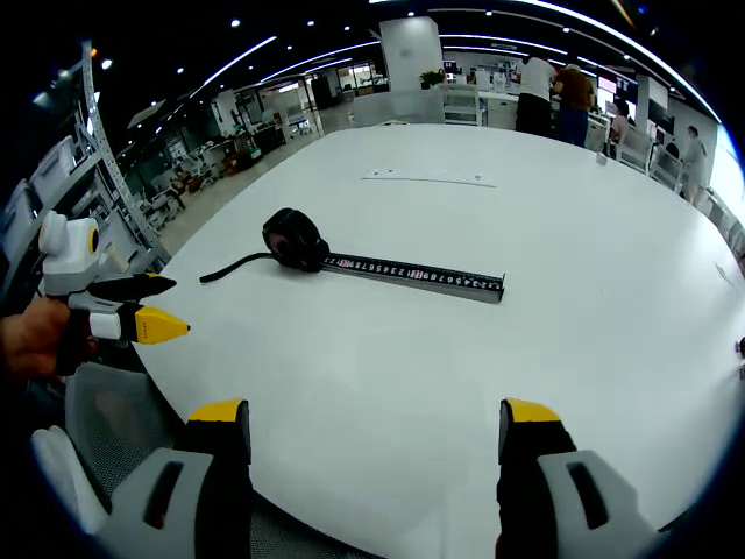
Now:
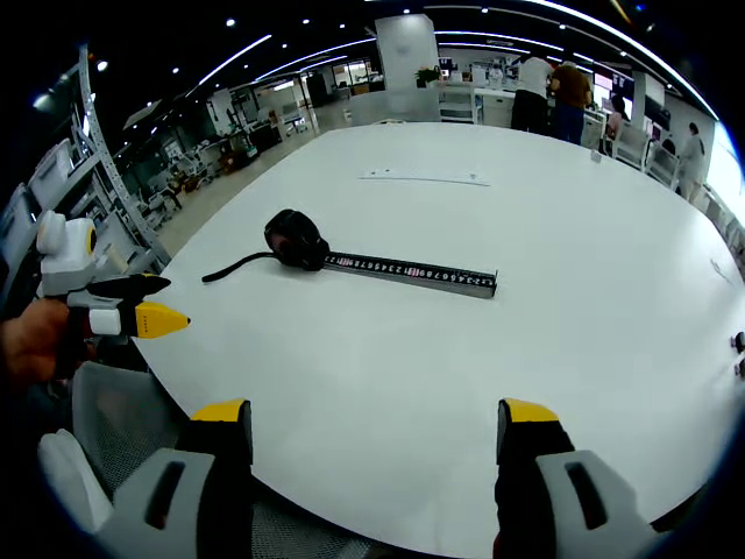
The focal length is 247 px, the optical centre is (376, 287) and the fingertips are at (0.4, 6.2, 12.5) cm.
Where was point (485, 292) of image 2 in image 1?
[492, 296]
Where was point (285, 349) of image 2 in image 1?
[282, 352]
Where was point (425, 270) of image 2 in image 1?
[429, 273]
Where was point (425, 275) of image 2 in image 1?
[429, 278]
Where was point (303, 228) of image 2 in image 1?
[301, 228]
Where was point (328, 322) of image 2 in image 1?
[327, 325]
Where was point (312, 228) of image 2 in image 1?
[311, 228]
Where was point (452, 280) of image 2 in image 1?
[457, 283]
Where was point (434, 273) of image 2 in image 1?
[439, 275]
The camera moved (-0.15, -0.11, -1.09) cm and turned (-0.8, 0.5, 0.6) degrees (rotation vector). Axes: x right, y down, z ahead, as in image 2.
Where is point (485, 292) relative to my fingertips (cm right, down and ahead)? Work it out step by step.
Same point in image 1: (492, 296)
Lens distortion: small
With the camera's turn undone = (492, 296) rotated by (0.8, -0.5, -0.6) degrees = (489, 291)
Parallax in x = 489 - 485 = 4 px, too small to triangulate
Estimated depth ≈ 27.3 cm
Right of the camera ≈ 12.9 cm
Down from the camera ≈ 0.6 cm
Offset = (right, down, depth) - fingertips = (12.9, 0.6, 27.3) - (0.4, 6.2, 12.5) = (12.5, -5.6, 14.8) cm
If I closed now, would that point be between the fingertips? no
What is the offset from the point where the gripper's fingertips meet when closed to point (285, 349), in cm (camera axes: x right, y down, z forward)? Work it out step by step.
Same point in image 1: (282, 352)
Lens distortion: small
With the camera's turn undone = (282, 352) rotated by (0.8, -0.5, -0.6) degrees = (281, 350)
Parallax in x = 281 - 285 = -4 px, too small to triangulate
Estimated depth ≈ 27.7 cm
Right of the camera ≈ -11.0 cm
Down from the camera ≈ 7.5 cm
Offset = (right, down, depth) - fingertips = (-11.0, 7.5, 27.7) - (0.4, 6.2, 12.5) = (-11.4, 1.3, 15.2) cm
If I closed now, would that point be between the fingertips? no
